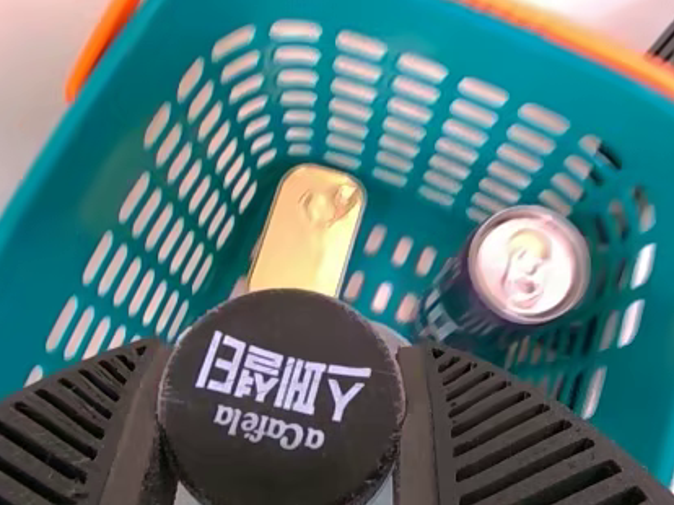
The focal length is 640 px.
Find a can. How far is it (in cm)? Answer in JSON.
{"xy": [518, 276], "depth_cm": 28.8}
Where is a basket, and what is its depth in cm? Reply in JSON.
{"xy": [282, 48], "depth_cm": 33.7}
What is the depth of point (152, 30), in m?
0.260
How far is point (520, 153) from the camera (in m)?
0.355
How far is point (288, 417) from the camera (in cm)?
10.0
